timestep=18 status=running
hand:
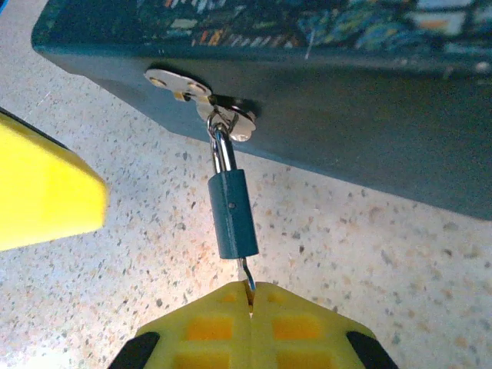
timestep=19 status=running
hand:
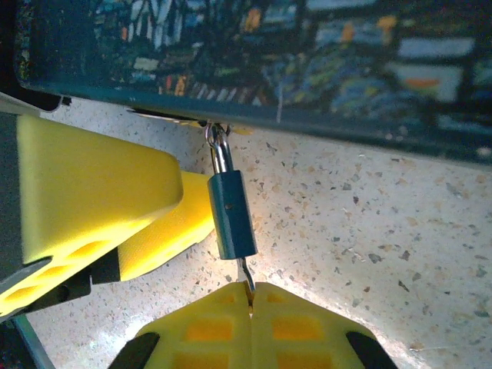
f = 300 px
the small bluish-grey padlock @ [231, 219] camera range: 8 centimeters
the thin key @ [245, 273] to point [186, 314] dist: 2 centimeters
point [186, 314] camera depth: 7 centimeters
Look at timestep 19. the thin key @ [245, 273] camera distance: 9 centimeters
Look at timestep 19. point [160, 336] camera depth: 6 centimeters
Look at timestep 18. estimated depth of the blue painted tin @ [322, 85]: 6 centimeters
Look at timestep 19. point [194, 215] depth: 13 centimeters
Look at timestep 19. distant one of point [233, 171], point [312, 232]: Point [312, 232]
